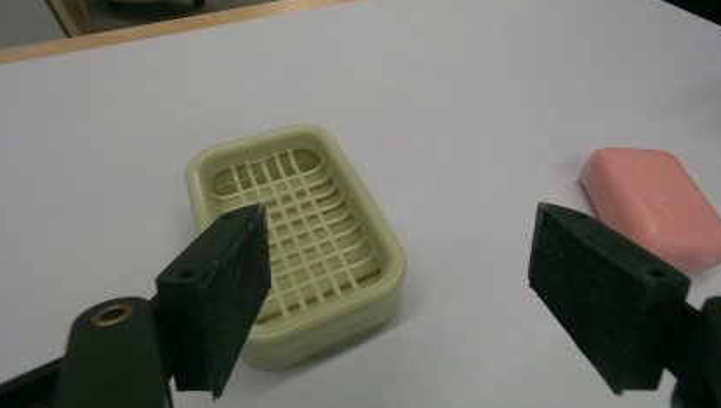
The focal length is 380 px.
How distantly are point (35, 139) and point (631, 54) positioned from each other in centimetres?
50.9

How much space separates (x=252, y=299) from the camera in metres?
0.087

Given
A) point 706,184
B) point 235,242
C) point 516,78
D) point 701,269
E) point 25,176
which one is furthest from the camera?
point 516,78

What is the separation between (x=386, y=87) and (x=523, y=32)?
0.184m

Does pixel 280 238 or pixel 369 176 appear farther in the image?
pixel 369 176

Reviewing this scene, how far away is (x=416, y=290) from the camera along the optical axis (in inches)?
7.71

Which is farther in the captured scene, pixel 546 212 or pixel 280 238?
pixel 280 238

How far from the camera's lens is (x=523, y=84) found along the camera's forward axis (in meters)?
0.322

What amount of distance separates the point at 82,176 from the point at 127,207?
1.74 inches

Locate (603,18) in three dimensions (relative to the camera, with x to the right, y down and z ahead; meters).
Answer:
(0.272, -0.208, 0.417)

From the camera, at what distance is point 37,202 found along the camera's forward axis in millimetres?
220

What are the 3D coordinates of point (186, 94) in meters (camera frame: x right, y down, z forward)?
(-0.136, -0.085, 0.292)

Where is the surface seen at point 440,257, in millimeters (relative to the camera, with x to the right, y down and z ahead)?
(44, 30, 209)

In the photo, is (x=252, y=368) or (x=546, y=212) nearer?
(x=546, y=212)

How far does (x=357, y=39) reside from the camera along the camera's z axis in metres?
0.358

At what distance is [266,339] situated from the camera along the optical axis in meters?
0.147

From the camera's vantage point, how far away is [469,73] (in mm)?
329

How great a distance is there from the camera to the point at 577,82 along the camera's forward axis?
1.078 ft

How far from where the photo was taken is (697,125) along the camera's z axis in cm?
29.6

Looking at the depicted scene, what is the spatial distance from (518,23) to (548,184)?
0.783 feet

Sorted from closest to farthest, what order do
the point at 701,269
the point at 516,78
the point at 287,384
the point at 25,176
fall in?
the point at 287,384 < the point at 701,269 < the point at 25,176 < the point at 516,78

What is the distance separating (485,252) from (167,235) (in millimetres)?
179

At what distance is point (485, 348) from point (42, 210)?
25.5cm
